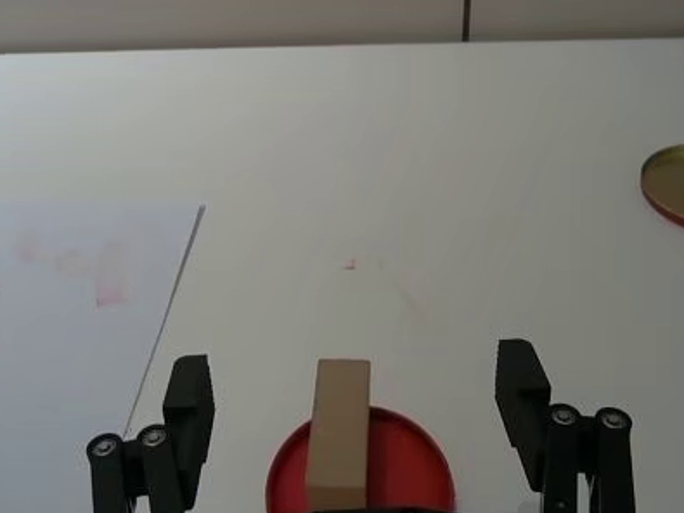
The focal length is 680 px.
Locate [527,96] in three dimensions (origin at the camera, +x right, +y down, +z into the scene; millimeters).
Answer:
(110, -95, 398)

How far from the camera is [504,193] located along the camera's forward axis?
34.8 cm

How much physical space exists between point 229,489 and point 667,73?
33.9 centimetres

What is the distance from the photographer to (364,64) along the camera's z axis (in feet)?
1.421

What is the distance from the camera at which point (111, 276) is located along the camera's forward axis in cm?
32.8

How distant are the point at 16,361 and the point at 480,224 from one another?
22.1 centimetres

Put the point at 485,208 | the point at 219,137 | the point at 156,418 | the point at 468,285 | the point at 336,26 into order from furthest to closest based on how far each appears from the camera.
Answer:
the point at 336,26 → the point at 219,137 → the point at 485,208 → the point at 468,285 → the point at 156,418

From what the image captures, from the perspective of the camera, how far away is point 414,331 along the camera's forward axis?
0.298 meters

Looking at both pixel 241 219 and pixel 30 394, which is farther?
pixel 241 219

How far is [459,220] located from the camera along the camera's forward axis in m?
0.338

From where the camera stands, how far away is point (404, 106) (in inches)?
15.78

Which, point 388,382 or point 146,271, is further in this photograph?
point 146,271

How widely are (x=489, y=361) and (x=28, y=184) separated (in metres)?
0.266

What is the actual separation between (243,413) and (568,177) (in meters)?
0.201

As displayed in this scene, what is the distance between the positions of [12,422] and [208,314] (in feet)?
0.292

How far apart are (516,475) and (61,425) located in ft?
0.581

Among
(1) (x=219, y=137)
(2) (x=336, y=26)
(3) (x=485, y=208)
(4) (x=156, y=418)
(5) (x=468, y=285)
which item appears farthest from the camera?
(2) (x=336, y=26)

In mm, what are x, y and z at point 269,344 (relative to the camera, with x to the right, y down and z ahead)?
(-31, 37, 299)

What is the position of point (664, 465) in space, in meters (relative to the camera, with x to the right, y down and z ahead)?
(0.115, 0.074, 0.250)

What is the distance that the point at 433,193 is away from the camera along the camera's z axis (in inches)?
13.84

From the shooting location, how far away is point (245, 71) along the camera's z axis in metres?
0.439

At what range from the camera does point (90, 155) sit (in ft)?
1.285

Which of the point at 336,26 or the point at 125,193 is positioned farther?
the point at 336,26
